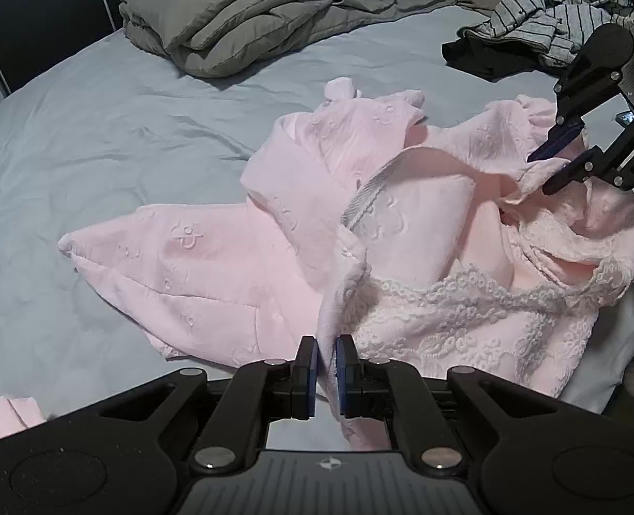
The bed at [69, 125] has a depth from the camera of 63.6 cm.
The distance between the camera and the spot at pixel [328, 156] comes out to 32.5 cm.
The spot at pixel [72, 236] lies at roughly 37.2 cm from the camera.
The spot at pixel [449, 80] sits 53.3 cm from the camera.
